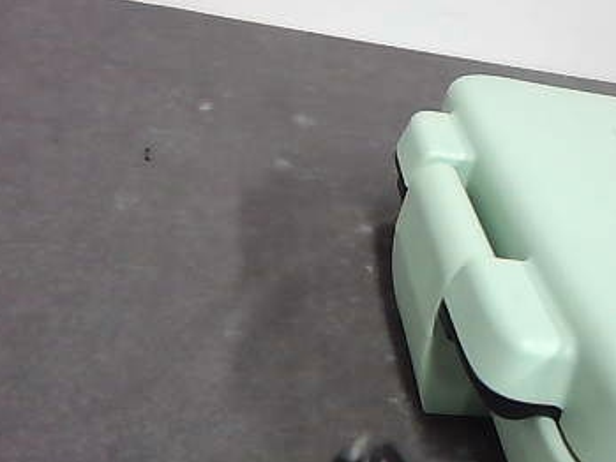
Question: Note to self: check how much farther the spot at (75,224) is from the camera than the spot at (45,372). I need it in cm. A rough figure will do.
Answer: 9

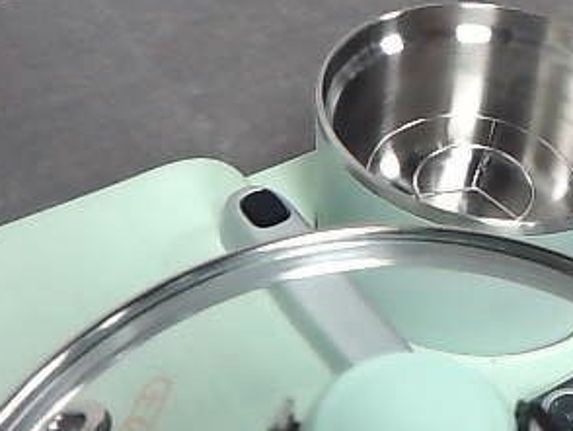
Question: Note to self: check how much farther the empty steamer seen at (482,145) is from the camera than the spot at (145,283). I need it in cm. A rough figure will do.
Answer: 7

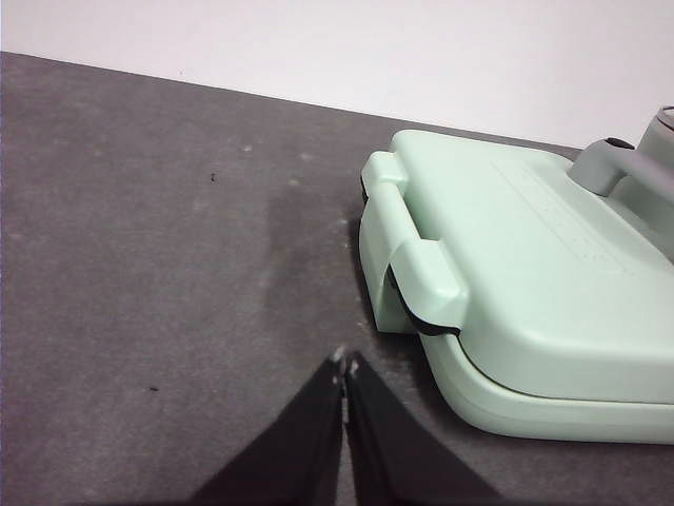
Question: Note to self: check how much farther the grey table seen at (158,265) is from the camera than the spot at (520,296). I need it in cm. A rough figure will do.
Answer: 10

